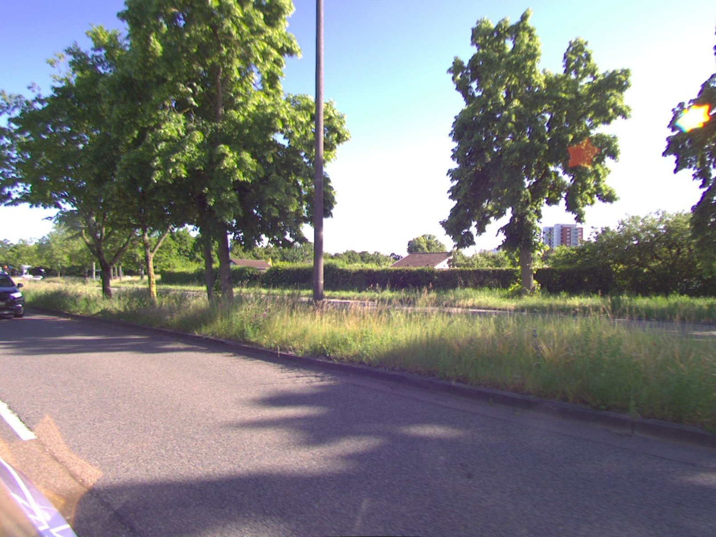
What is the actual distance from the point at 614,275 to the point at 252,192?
21855mm

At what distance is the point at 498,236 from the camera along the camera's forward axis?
22.5 m

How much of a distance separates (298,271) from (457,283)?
17.8 m

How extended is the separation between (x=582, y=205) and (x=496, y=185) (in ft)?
12.9

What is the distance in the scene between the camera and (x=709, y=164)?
1778cm

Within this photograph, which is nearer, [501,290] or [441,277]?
[501,290]

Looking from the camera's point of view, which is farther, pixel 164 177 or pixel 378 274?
pixel 378 274

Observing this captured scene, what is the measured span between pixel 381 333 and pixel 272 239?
264 inches

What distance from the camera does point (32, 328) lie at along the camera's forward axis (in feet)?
45.5

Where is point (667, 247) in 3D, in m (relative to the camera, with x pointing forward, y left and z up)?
(24.59, -17.61, 1.17)

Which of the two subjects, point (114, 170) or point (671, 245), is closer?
point (114, 170)

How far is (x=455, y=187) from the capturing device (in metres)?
24.5

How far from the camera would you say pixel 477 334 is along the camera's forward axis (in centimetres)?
652

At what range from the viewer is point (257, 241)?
13.3m

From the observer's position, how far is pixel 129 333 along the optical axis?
12540mm

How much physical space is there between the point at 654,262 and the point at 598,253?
373cm

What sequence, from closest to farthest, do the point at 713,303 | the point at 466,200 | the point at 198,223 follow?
the point at 198,223 < the point at 713,303 < the point at 466,200

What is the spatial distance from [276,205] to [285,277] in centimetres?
3380

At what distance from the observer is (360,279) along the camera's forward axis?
125ft

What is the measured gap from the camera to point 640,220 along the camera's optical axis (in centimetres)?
2519

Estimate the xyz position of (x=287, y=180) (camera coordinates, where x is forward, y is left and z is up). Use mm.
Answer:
(13207, 2062, 2519)

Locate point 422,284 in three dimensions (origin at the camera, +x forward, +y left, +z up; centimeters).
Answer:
(3347, -492, -116)

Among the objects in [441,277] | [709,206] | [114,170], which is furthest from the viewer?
[441,277]
